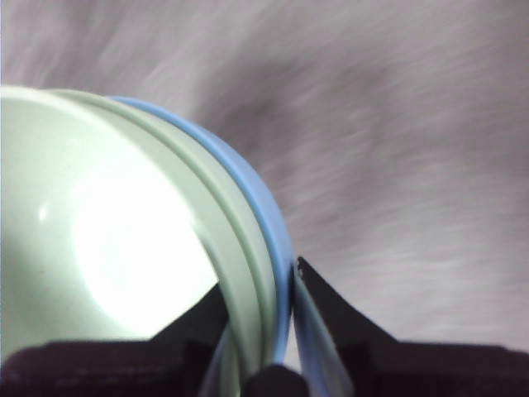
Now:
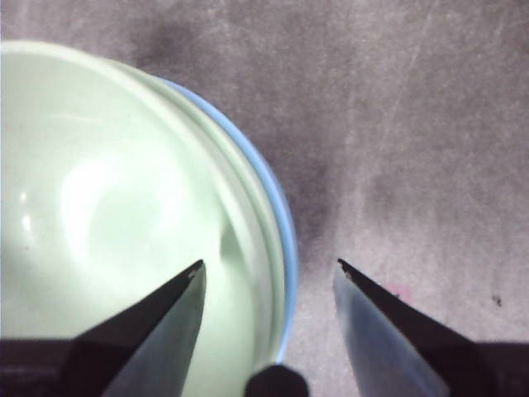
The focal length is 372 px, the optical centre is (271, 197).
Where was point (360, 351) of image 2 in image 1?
on the gripper
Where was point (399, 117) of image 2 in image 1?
out of view
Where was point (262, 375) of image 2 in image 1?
on the gripper
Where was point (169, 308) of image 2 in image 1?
on the gripper
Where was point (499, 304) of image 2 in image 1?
out of view
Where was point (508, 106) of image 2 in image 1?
out of view
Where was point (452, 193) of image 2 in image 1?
out of view
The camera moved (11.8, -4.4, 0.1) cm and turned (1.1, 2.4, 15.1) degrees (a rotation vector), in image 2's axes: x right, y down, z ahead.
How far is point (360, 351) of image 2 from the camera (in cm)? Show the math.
Match in image 1: it moves with the camera, so can't triangulate
Estimated depth ≈ 10.6 cm
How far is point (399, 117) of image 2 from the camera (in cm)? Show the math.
Match in image 1: out of view, so can't triangulate
Estimated depth ≈ 15.4 cm
